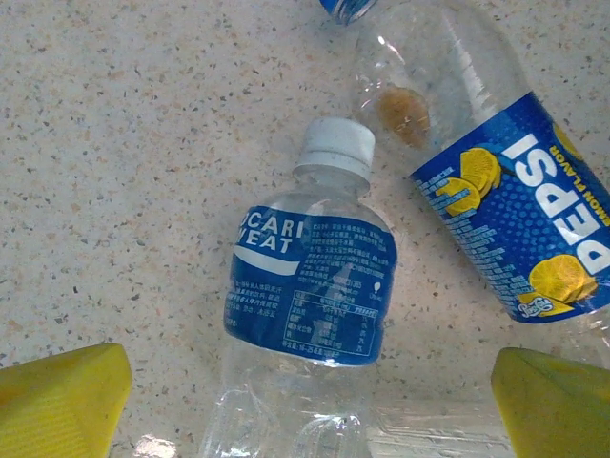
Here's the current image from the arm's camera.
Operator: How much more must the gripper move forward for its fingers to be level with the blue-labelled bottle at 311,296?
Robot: 0.028 meters
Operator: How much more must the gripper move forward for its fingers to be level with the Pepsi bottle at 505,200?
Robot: 0.059 meters
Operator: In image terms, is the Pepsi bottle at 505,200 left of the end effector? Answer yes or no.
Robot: no
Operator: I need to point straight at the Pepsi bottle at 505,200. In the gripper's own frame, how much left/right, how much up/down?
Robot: 0.071 meters to the right, then 0.021 meters up
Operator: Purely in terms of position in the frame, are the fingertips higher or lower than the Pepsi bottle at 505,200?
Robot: lower
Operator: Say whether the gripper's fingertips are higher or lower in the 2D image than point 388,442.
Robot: higher
